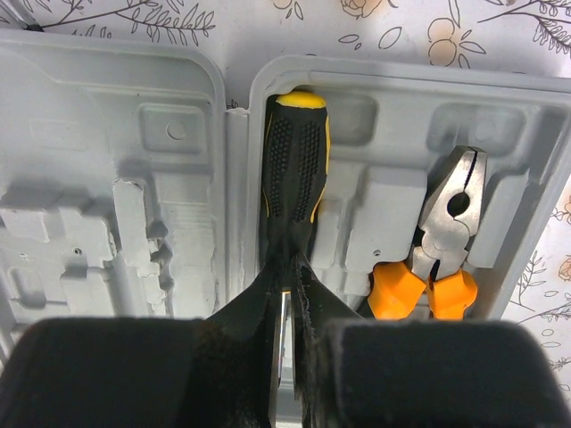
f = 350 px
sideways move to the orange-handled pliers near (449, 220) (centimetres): right: 6.6
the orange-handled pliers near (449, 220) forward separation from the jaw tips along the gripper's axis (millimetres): 9
